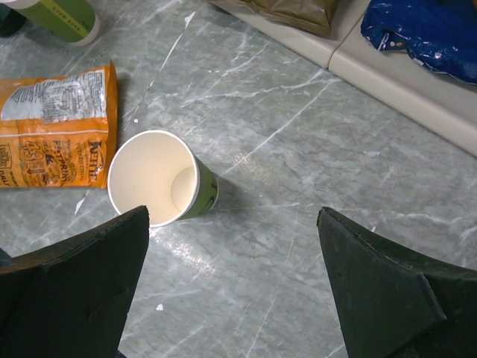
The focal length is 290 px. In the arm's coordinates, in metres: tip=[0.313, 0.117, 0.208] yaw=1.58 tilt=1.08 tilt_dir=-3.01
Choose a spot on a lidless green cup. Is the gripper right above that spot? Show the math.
Lidless green cup: at (156, 173)
Spot straight below the gripper: (278, 225)
Offset right in the image ≈ -0.129 m
Offset up in the image ≈ 0.057 m
Image right, in the arm's axes = (cos(yaw), sin(yaw)) = (cos(1.58), sin(1.58)) = (-0.009, 1.000)
Image up, in the arm's axes = (-sin(yaw), cos(yaw)) = (-1.000, -0.009)
Move = offset right × image right + offset up × image up = -0.129 × (-0.009, 1.000) + 0.057 × (-1.000, -0.009) = (-0.056, -0.130) m
New position = tip + move = (0.313, 0.117) + (-0.056, -0.130) = (0.257, -0.013) m
Length of the move = √((-0.056)² + (-0.130)²) = 0.142 m
Lined up (within 0.02 m)? 0.142 ≥ 0.02, so no
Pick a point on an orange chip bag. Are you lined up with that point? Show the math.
Orange chip bag: at (58, 122)
Spot straight below the gripper: (278, 225)
Offset right in the image ≈ -0.288 m
Offset up in the image ≈ 0.137 m
Image right, in the arm's axes = (cos(yaw), sin(yaw)) = (cos(1.58), sin(1.58)) = (-0.009, 1.000)
Image up, in the arm's axes = (-sin(yaw), cos(yaw)) = (-1.000, -0.009)
Move = offset right × image right + offset up × image up = -0.288 × (-0.009, 1.000) + 0.137 × (-1.000, -0.009) = (-0.134, -0.289) m
New position = tip + move = (0.313, 0.117) + (-0.134, -0.289) = (0.179, -0.172) m
Length of the move = √((-0.134)² + (-0.289)²) = 0.319 m
Lined up (within 0.02 m)? 0.319 ≥ 0.02, so no
